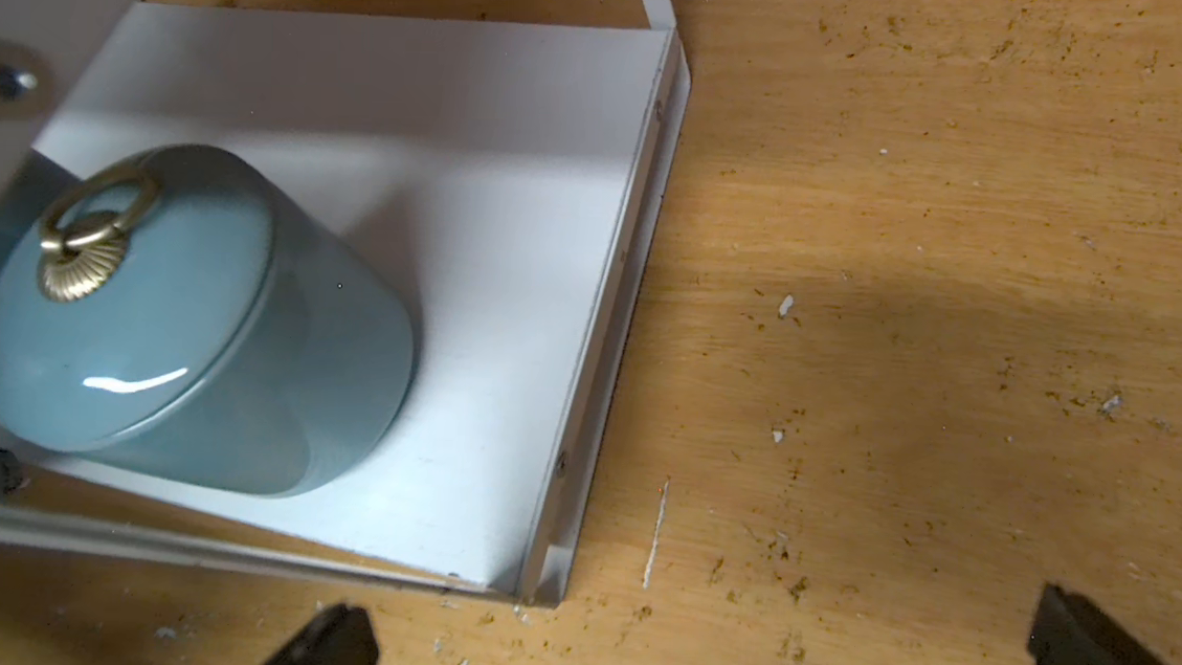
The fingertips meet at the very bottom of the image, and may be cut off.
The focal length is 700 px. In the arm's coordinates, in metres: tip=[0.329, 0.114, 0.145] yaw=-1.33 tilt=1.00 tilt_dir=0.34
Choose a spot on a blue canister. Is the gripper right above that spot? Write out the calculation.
Blue canister: pixel (195, 337)
Where the gripper would land: (760, 662)
Error right in the picture: about -0.119 m
Error up in the picture: about 0.058 m
Picture right, in the arm's axes = (cos(yaw), sin(yaw)) = (cos(-1.33), sin(-1.33)) = (0.238, -0.971)
Picture up, in the arm's axes = (-sin(yaw), cos(yaw)) = (0.971, 0.238)
Move = error right * picture right + error up * picture up = -0.119 * (0.238, -0.971) + 0.058 * (0.971, 0.238) = (0.028, 0.129) m
Goal = tip + move = (0.329, 0.114) + (0.028, 0.129) = (0.357, 0.243) m
Length of the move = sqrt(0.028^2 + 0.129^2) = 0.132 m
Lined up (within 0.02 m)? 0.132 >= 0.02, so no
